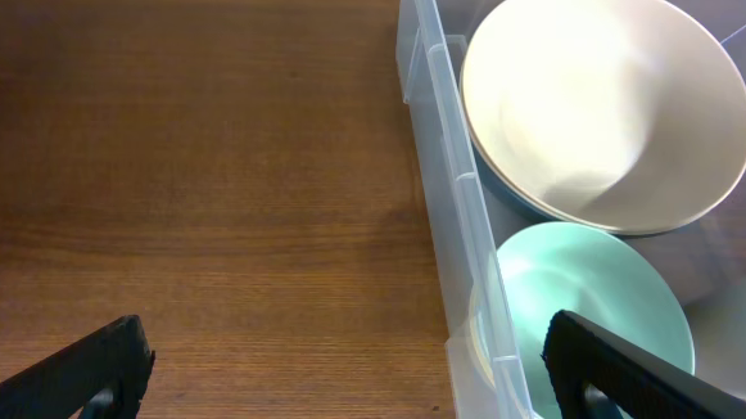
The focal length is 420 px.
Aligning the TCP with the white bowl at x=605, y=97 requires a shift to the right.
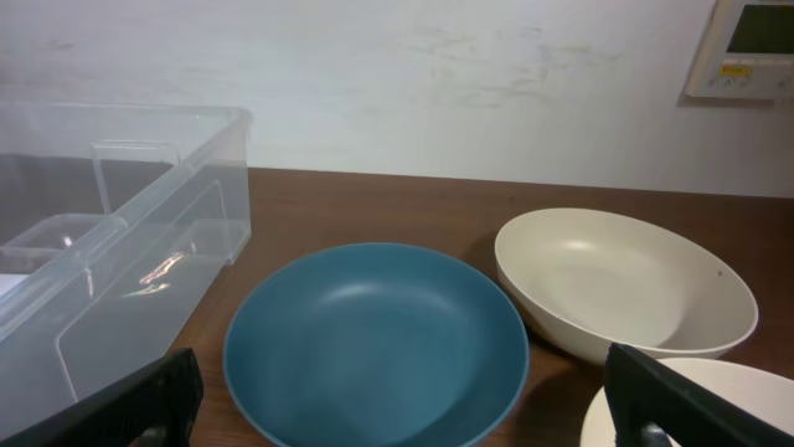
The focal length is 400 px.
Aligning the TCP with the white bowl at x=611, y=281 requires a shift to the right.
